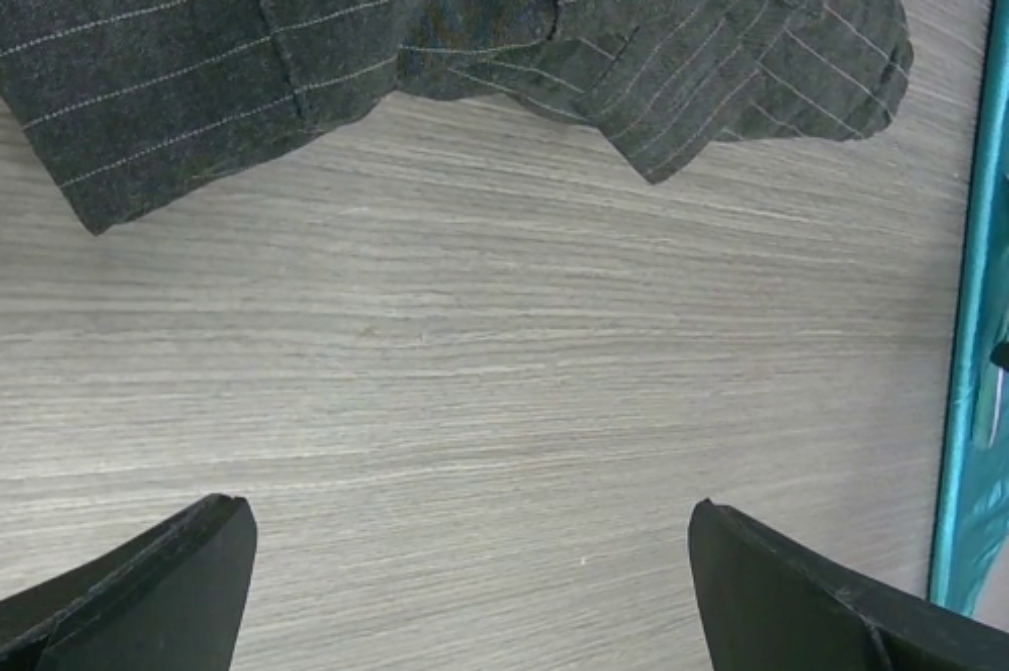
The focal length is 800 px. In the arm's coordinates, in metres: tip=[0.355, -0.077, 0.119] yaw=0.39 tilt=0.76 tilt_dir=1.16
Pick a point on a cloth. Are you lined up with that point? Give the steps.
Cloth: pixel (172, 55)
Spot straight below the gripper: (265, 365)
Error right in the image ≈ -0.028 m
Error up in the image ≈ 0.080 m
Image right, in the arm's axes = (cos(yaw), sin(yaw)) = (cos(0.39), sin(0.39)) = (0.925, 0.380)
Image up, in the arm's axes = (-sin(yaw), cos(yaw)) = (-0.380, 0.925)
Move = error right × image right + error up × image up = -0.028 × (0.925, 0.380) + 0.080 × (-0.380, 0.925) = (-0.056, 0.063) m
Goal = tip + move = (0.355, -0.077) + (-0.056, 0.063) = (0.299, -0.014) m
Distance to move = √((-0.056)² + 0.063²) = 0.084 m
Lined up (within 0.02 m)? 0.084 ≥ 0.02, so no
